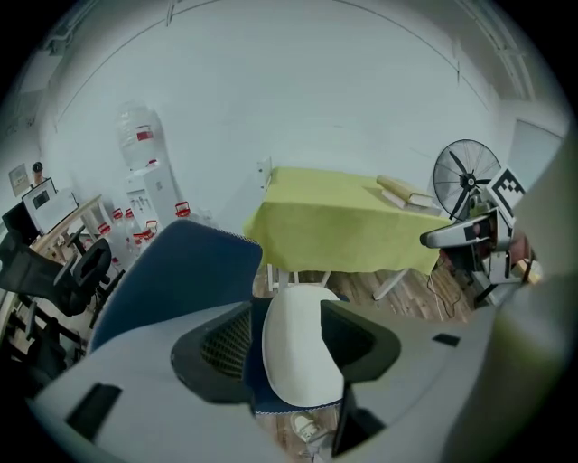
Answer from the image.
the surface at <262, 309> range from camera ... 465 mm
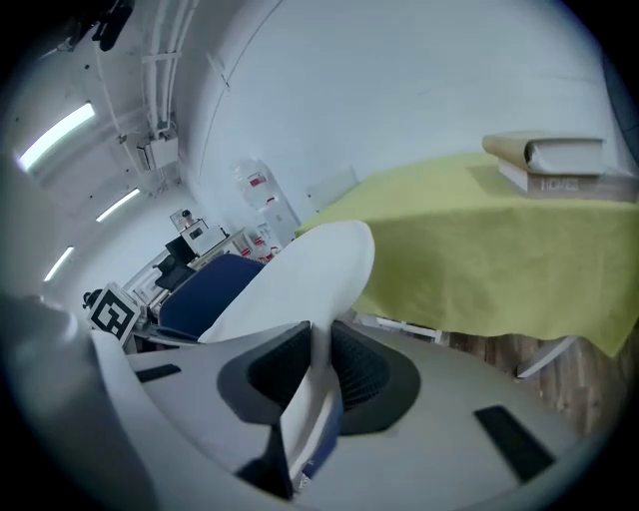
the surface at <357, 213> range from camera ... 332 mm
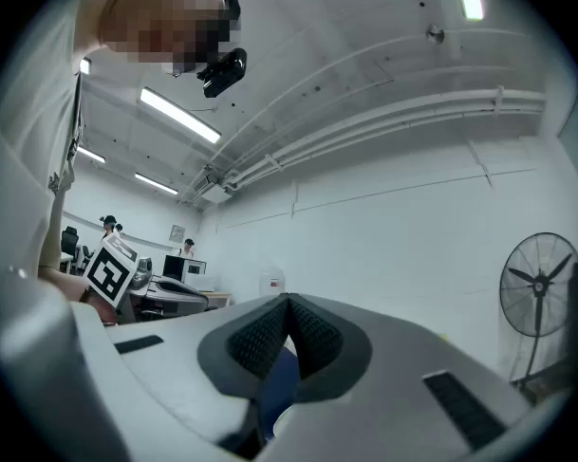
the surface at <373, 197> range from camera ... 1527 mm
